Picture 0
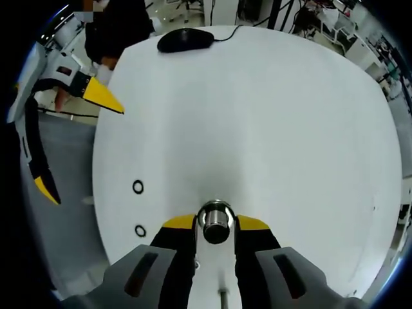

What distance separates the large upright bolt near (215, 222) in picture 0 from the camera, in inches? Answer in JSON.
{"answer_in": 3.4}
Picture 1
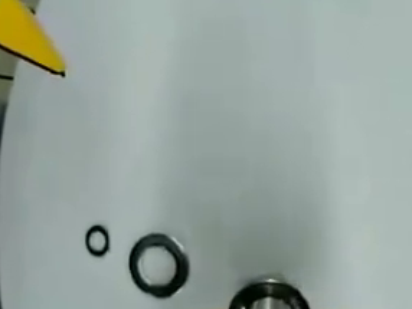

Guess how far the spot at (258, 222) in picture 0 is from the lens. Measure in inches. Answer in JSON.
{"answer_in": 3.5}
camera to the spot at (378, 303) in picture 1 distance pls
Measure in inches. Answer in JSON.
{"answer_in": 5.1}
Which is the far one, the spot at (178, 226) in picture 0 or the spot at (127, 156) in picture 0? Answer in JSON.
{"answer": "spot at (127, 156) in picture 0"}
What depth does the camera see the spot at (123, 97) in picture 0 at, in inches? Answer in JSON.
{"answer_in": 7.4}
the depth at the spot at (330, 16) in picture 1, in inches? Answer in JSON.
{"answer_in": 7.0}
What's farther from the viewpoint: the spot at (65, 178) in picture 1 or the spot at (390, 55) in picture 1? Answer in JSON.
{"answer": "spot at (65, 178) in picture 1"}
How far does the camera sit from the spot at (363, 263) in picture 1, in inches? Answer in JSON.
{"answer_in": 5.4}
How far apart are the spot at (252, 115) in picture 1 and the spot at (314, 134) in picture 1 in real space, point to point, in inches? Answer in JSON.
{"answer_in": 1.4}
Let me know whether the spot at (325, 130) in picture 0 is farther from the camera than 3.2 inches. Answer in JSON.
{"answer": true}
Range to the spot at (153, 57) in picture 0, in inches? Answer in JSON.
{"answer_in": 7.9}
